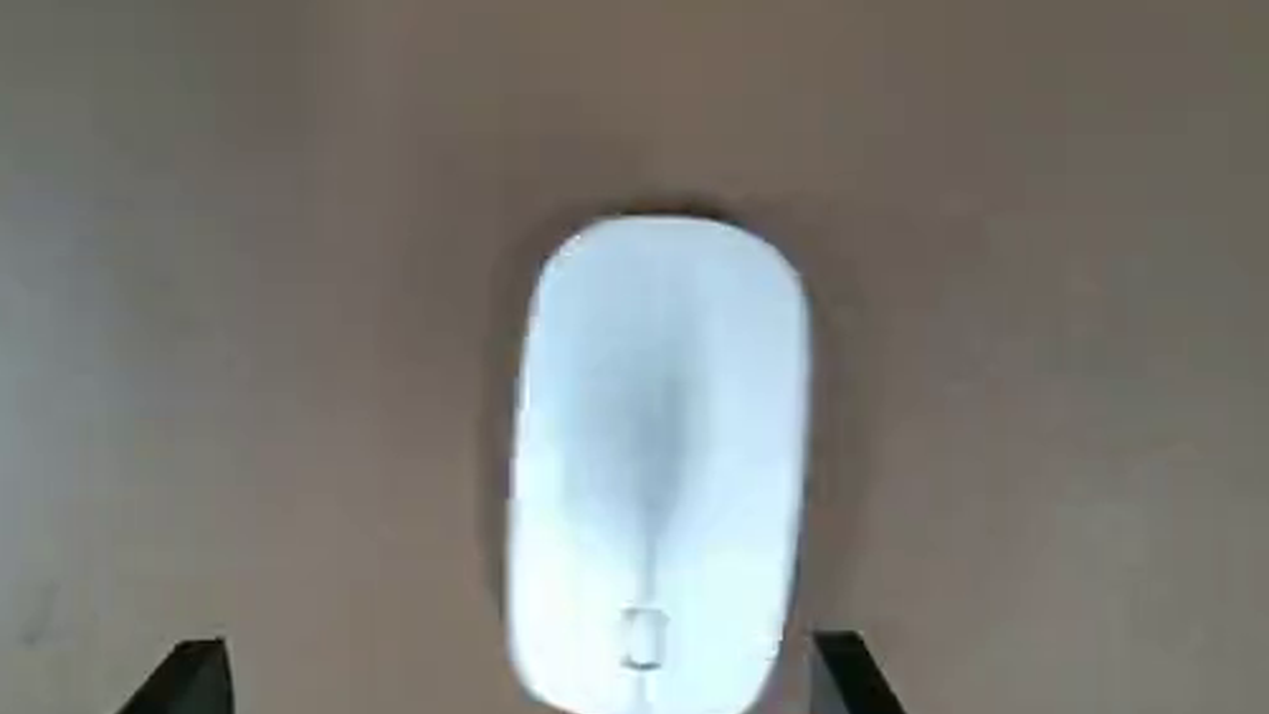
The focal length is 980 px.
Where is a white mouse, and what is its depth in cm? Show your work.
Location: (667, 345)
Opposite edges: (515, 458), (803, 483)
Size in the image = √((803 - 515)² + (483 - 458)²) = 289 px
Actual size ≈ 6.3 cm
Depth = focal length · actual size / size in the image = 980 · 6.3 / 289 = 21.4 cm
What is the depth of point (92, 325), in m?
0.23
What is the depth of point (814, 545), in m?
0.23
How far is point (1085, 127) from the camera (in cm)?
21.1
